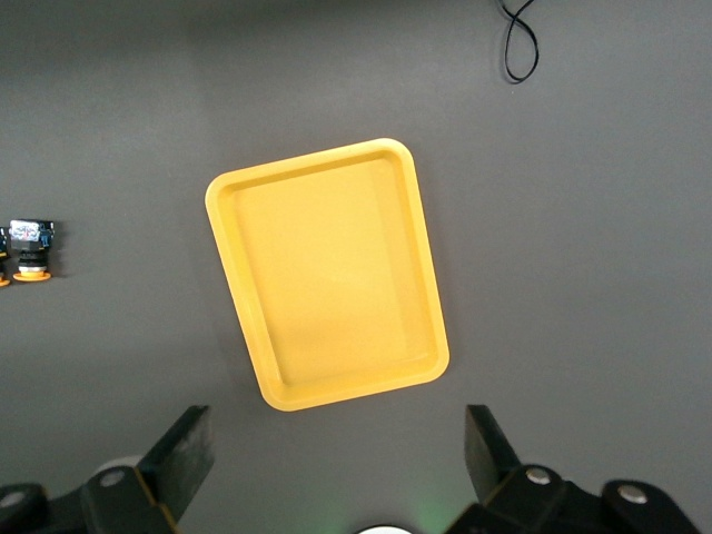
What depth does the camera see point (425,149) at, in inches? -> 22.0 inches
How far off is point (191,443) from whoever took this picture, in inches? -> 5.2 inches
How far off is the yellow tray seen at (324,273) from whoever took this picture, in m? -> 0.589 metres
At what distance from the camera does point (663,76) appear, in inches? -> 21.6 inches
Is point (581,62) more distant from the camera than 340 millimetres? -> yes
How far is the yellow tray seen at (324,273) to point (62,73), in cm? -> 41.0 centimetres
